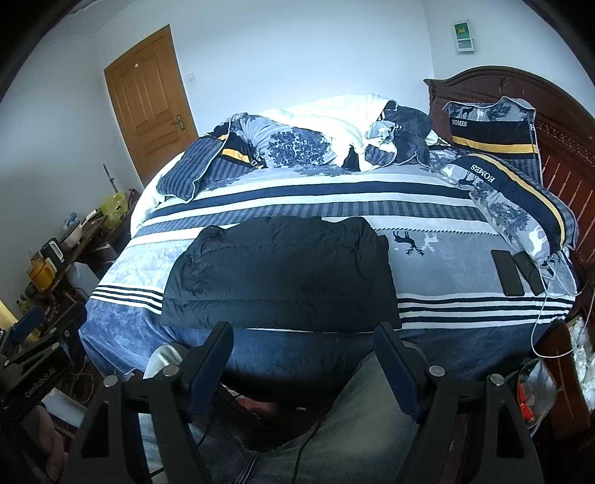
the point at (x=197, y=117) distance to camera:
1811 mm
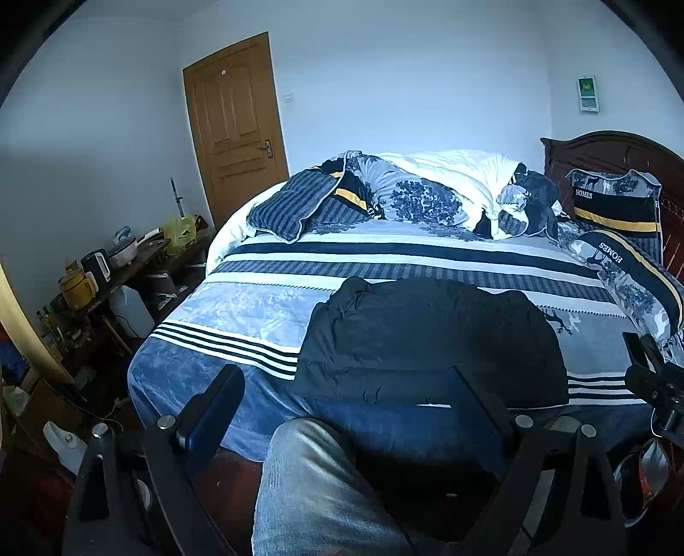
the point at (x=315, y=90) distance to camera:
1711 mm
